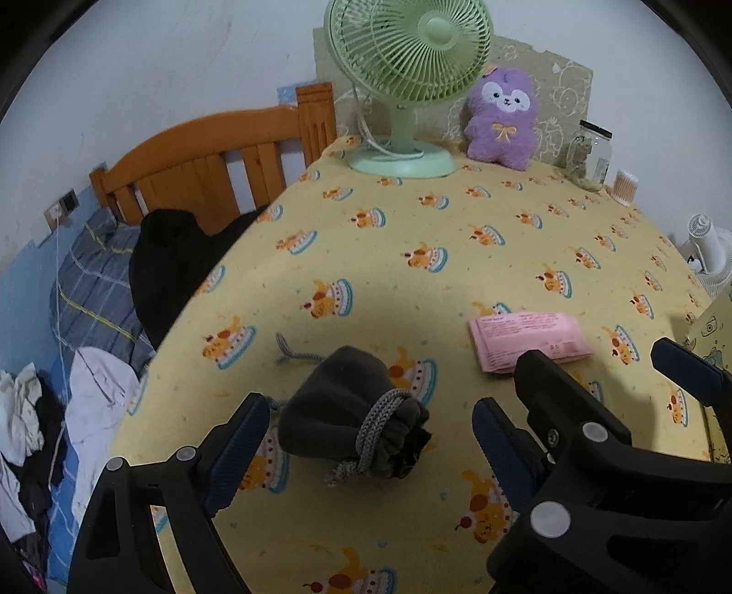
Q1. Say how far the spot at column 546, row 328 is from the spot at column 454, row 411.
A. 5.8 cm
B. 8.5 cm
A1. B.

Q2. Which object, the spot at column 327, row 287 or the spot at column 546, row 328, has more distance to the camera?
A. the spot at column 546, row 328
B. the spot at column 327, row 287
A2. B.

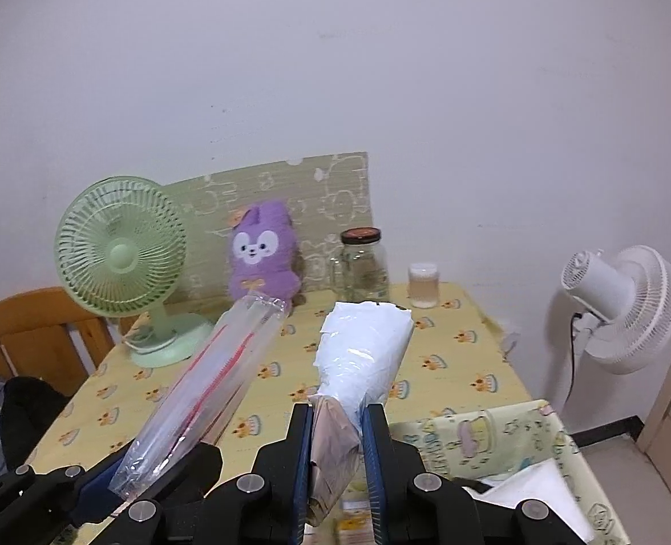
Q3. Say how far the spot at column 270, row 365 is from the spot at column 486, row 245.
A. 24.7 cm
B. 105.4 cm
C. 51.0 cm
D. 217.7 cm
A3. C.

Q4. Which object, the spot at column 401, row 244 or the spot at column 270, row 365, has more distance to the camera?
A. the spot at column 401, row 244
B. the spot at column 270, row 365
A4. A.

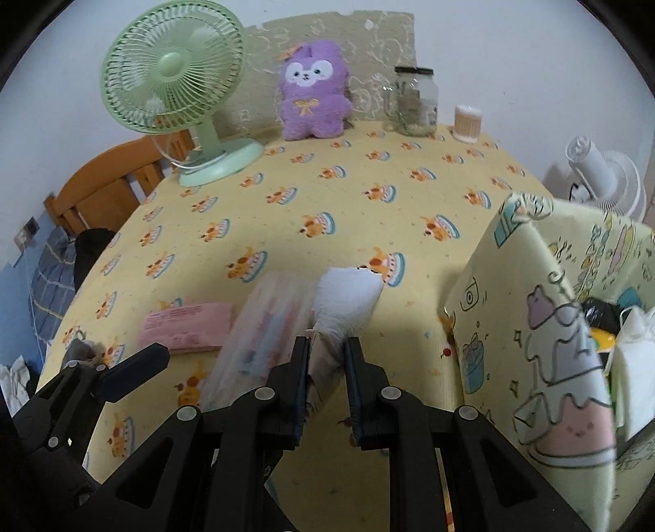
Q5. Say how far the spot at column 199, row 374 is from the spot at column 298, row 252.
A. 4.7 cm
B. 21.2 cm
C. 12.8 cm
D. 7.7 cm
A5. C.

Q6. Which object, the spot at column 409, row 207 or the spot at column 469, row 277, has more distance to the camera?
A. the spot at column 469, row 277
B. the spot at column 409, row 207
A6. B.

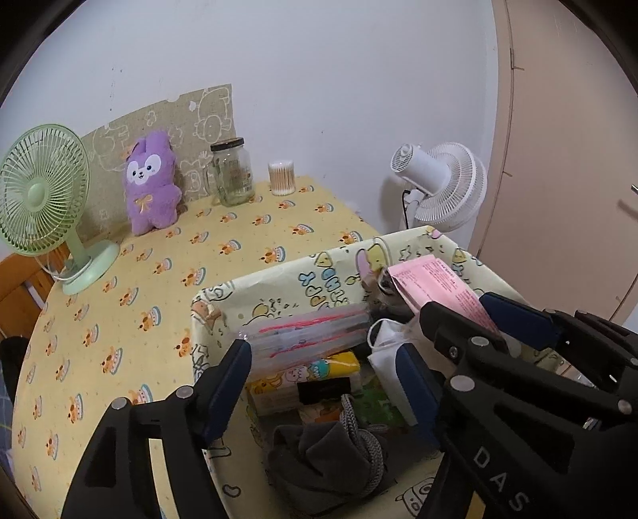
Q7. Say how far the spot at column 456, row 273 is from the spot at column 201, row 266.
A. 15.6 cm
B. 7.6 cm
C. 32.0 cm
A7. C.

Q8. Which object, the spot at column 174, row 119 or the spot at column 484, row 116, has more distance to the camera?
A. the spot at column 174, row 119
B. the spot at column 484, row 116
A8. B.

